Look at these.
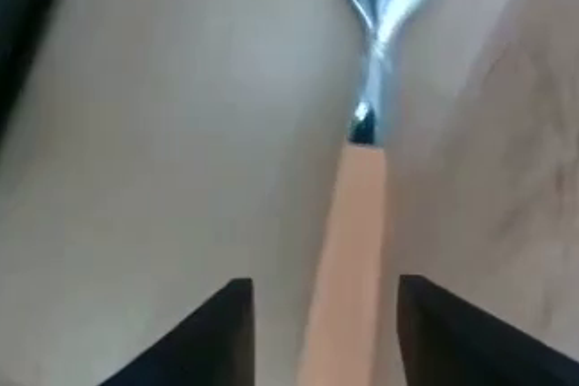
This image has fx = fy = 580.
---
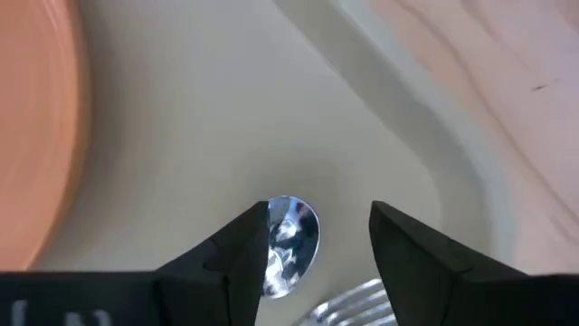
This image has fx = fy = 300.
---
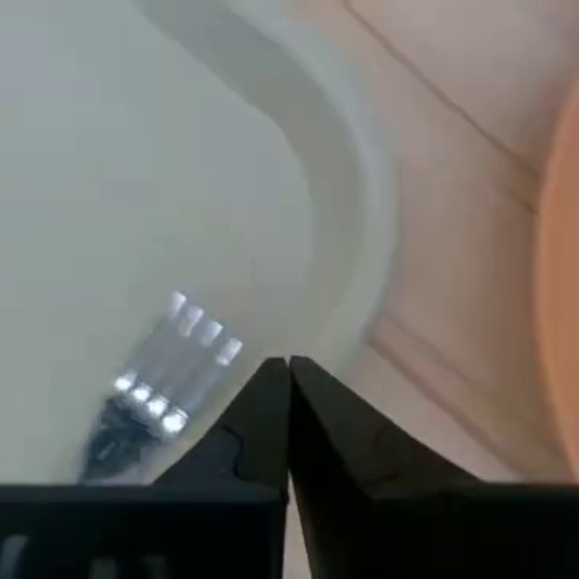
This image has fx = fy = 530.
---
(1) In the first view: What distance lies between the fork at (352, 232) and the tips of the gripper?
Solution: The fingertips are 26 mm from the fork at (352, 232).
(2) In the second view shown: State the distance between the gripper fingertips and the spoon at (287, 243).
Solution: 36 mm away.
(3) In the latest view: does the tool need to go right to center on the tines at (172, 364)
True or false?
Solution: false
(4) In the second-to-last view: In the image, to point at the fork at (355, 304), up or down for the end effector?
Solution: Shift down, then it points at the fork at (355, 304).
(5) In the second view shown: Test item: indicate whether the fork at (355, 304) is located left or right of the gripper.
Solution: I'd say right.
